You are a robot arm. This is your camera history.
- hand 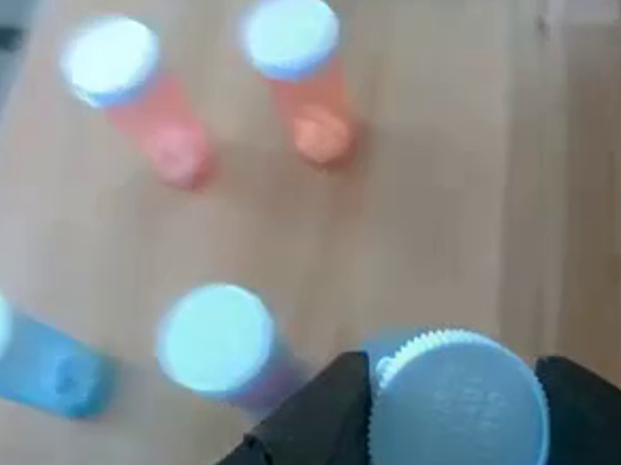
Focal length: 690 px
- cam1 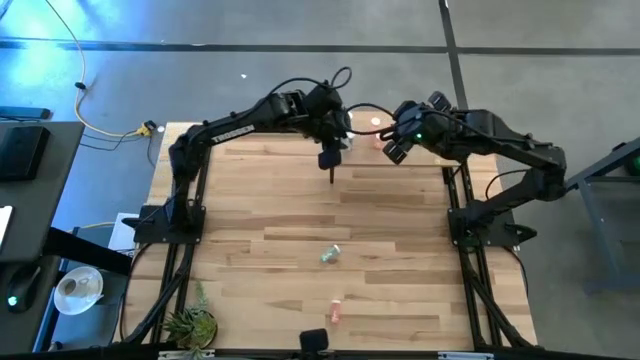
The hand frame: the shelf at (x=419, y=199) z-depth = 0.23 metres
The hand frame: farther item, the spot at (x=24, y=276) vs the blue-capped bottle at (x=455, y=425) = the spot at (x=24, y=276)
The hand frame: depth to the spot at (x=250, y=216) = 0.24 metres
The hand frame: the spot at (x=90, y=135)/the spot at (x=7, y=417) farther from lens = the spot at (x=90, y=135)
